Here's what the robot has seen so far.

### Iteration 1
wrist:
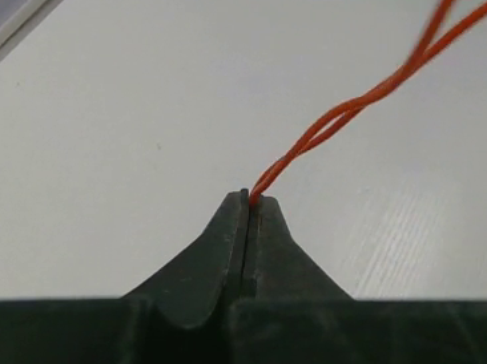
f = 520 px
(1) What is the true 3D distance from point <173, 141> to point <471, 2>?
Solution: approximately 10.9 inches

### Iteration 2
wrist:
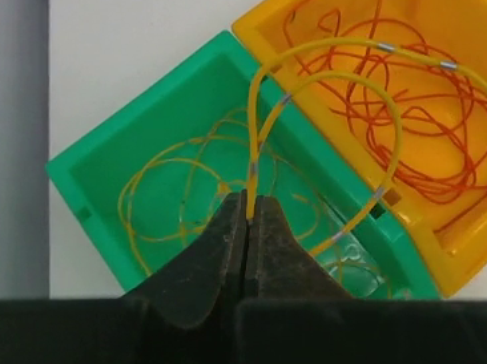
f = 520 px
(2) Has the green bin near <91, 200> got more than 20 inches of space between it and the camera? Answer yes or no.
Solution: no

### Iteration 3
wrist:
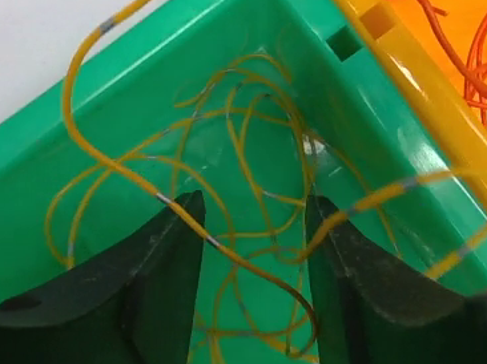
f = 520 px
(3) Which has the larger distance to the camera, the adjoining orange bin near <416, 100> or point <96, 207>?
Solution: point <96, 207>
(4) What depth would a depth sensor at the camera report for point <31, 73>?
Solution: approximately 8.2 inches
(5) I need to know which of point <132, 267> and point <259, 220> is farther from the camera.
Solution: point <259, 220>
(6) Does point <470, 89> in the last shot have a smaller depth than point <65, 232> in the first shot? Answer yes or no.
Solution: yes
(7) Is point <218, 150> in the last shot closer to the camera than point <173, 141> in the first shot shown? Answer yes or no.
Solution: yes
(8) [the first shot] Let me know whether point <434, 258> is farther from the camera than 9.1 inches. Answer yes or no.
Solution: yes
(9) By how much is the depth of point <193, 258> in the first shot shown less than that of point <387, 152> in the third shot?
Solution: 1.3 inches
